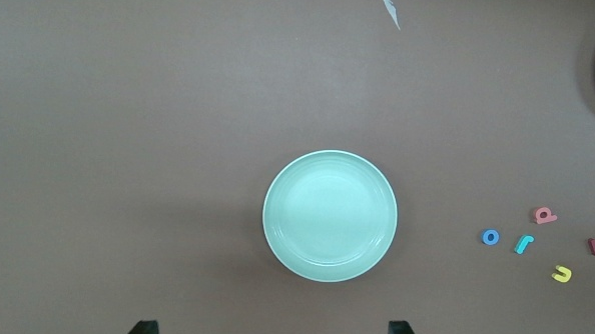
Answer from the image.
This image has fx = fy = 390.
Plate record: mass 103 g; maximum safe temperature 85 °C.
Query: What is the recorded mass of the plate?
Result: The recorded mass of the plate is 103 g.
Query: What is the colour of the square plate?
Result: The plate is round, not square; it is pale green.
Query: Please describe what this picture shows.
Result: A round, pale green plate lies on a plain grey-brown surface, with several small colourful letter-shaped pieces to its right and partly visible objects at the edges of the view.
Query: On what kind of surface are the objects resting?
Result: A plain grey-brown surface.
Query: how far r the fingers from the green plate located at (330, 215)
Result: 43.0 cm
